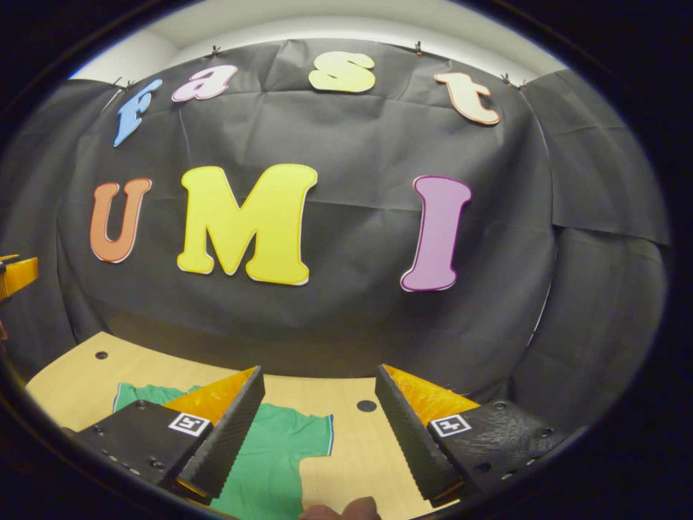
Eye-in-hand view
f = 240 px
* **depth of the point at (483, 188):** 55 centimeters
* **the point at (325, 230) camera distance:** 51 centimeters
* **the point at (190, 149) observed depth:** 47 centimeters
